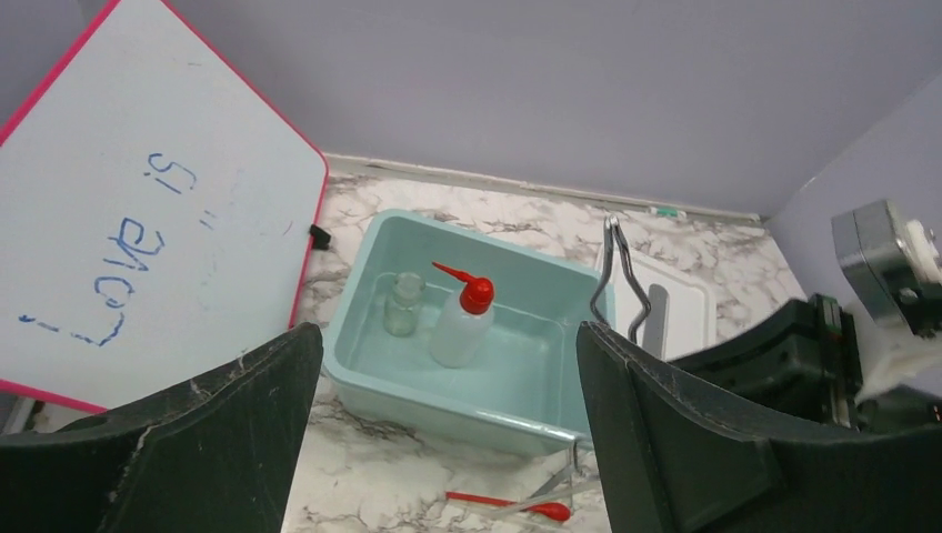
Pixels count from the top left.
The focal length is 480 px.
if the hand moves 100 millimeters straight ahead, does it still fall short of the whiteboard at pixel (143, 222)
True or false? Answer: True
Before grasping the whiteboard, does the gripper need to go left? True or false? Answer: True
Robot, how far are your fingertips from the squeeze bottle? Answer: It measures 392 millimeters.
